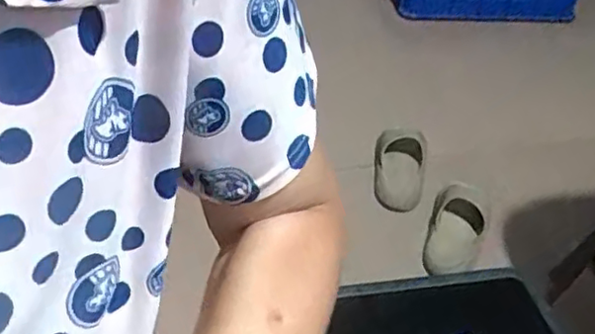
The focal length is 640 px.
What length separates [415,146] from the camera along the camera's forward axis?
1.514 meters

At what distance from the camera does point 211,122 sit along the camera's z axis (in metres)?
0.285

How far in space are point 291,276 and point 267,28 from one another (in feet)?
0.393

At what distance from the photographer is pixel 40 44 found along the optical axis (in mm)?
211

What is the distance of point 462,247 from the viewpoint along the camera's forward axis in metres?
1.279

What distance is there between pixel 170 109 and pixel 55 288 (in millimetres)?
85

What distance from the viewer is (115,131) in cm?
24.6

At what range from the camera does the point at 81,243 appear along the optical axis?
253 millimetres

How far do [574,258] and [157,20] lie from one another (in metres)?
1.005

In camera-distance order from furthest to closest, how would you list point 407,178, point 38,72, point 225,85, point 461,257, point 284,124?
point 407,178, point 461,257, point 284,124, point 225,85, point 38,72

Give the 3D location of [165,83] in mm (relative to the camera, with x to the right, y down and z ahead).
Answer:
(-53, -33, 255)

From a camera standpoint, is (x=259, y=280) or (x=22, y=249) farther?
(x=259, y=280)

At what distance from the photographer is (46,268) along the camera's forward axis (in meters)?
0.242

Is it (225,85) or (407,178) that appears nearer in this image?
(225,85)

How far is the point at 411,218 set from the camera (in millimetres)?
1368

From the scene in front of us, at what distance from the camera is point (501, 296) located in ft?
2.867

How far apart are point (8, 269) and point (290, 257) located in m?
0.133

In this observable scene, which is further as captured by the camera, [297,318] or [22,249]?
[297,318]

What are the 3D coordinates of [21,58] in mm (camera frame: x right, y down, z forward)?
(-90, -35, 207)

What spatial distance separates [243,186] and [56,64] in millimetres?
117

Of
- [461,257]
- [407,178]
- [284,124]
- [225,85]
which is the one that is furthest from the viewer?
[407,178]

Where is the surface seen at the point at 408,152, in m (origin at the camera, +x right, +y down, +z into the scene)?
(0.265, -0.034, 1.517)

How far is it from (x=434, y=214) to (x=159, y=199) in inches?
44.16
